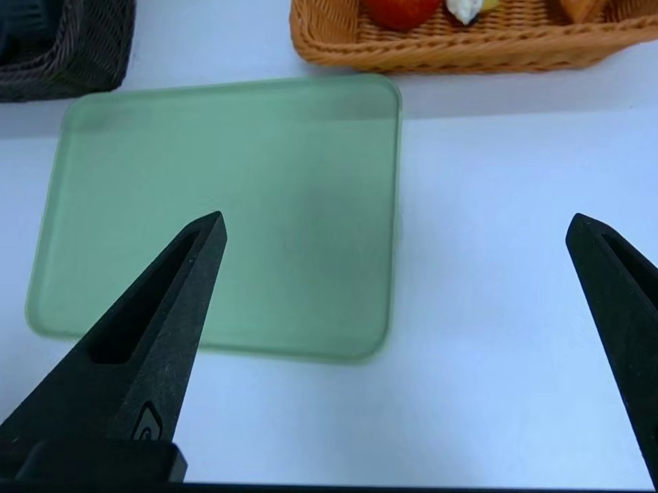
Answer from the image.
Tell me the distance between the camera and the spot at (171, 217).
46.4 cm
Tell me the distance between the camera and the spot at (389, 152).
41.3 cm
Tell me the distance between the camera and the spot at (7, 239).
52.1 cm
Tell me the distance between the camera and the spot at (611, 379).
32.5 cm
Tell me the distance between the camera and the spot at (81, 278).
48.0 cm
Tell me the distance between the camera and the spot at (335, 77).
44.0 cm
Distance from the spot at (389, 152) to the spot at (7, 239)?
43.6 cm
